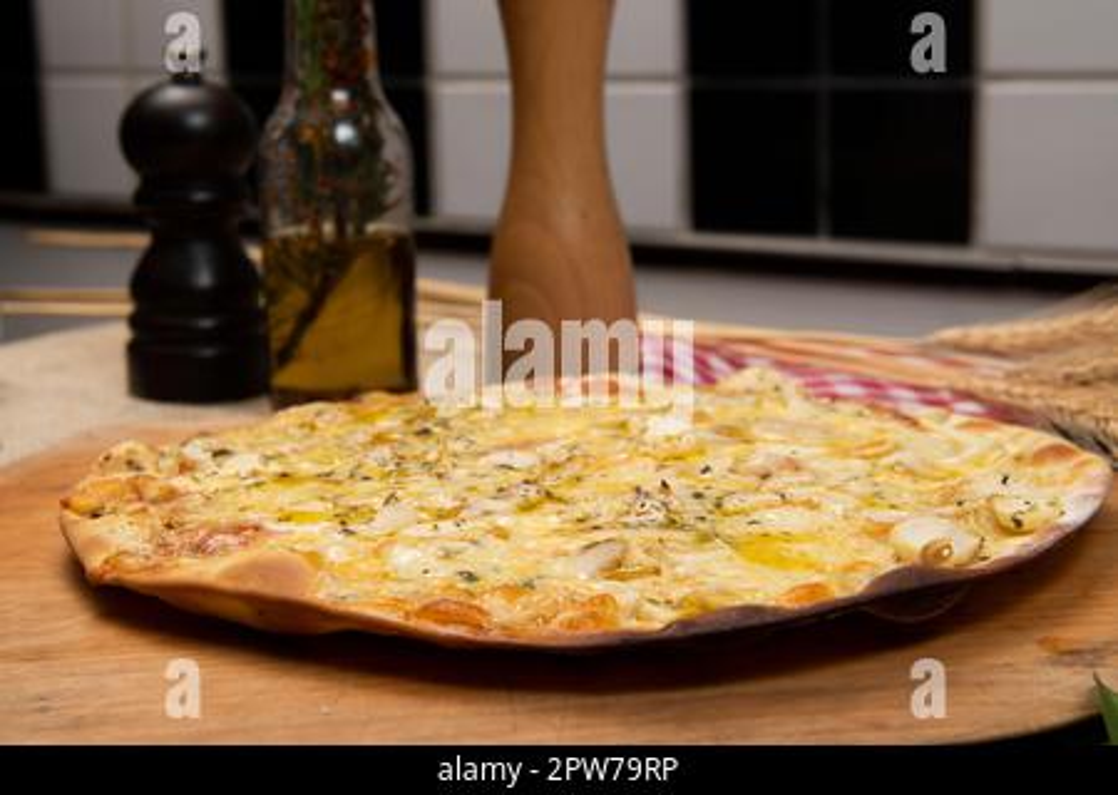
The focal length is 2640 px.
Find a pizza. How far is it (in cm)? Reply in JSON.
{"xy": [570, 510], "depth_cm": 78.8}
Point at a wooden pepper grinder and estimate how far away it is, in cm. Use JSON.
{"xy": [195, 247], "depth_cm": 104.0}
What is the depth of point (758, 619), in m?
0.699
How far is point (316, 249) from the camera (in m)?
0.991
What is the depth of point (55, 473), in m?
0.892
